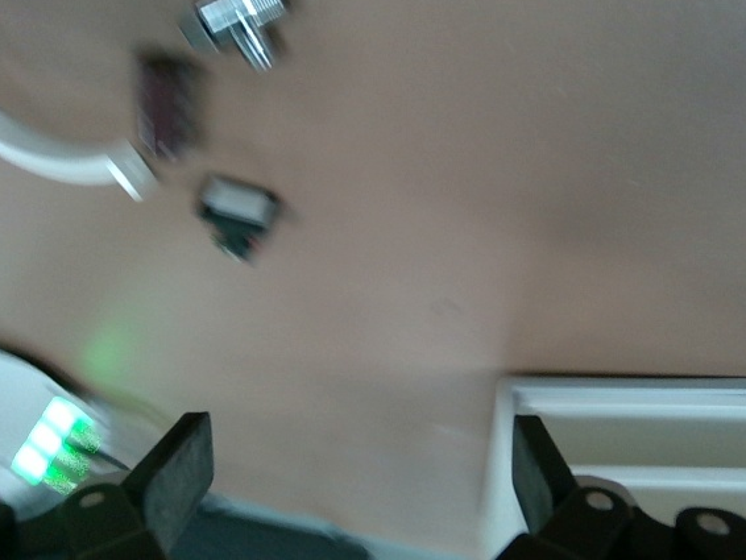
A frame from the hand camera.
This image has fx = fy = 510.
Query: To back off from the metal fitting, should the gripper head right or left in the camera's view?
Result: Right.
Query: To centre the metal fitting in a zoomed-in view, which direction should the view window pan, left or right?
Result: Left.
